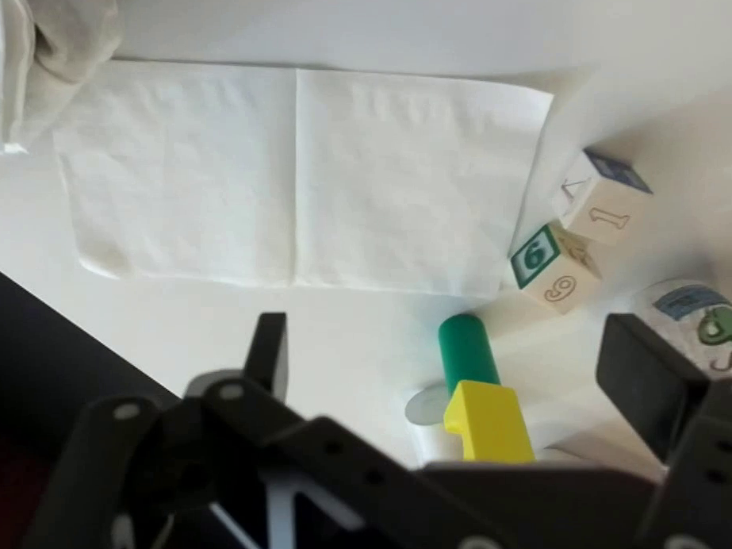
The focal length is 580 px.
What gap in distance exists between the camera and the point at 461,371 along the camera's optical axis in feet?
1.073

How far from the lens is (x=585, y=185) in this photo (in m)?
0.280

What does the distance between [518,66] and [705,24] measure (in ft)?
0.257

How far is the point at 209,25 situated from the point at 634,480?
0.247 metres

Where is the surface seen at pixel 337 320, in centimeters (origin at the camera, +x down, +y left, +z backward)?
(2.8, 1.8, -35.8)

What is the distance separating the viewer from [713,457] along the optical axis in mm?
91

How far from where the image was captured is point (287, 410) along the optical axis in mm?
108

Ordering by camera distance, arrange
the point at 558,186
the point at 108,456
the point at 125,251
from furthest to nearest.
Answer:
the point at 125,251
the point at 558,186
the point at 108,456

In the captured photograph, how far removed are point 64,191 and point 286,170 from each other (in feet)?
0.402

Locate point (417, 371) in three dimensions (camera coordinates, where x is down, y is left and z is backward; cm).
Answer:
(6.4, -3.3, -38.3)

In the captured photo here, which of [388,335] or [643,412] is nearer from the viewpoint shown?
[643,412]

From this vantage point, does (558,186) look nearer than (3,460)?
Yes

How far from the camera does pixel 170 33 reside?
26.2 centimetres

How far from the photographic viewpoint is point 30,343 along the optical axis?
73.8 cm

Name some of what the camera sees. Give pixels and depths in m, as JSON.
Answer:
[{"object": "cloth", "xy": [178, 177], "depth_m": 0.303}, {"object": "block tower", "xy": [494, 422], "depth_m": 0.288}]

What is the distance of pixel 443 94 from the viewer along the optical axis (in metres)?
0.278

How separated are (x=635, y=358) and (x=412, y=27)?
0.590 feet

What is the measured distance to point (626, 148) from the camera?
0.294 metres
